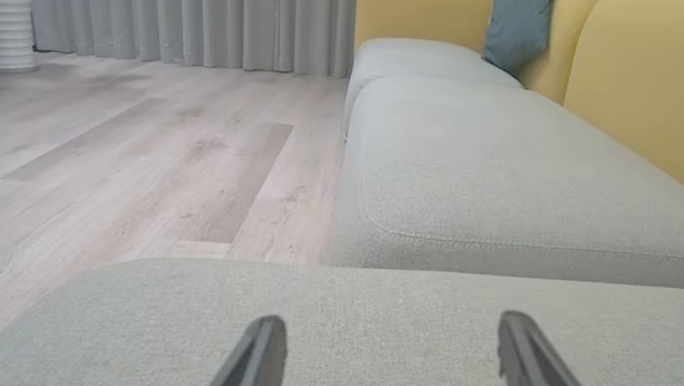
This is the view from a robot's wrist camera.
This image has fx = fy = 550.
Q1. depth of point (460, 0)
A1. Approximately 2.719 meters

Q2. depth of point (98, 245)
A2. Approximately 1.283 meters

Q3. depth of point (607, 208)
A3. Approximately 0.679 meters

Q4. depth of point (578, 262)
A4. Approximately 0.614 meters

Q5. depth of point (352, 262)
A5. Approximately 0.664 meters

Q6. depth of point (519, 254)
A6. Approximately 0.616 meters

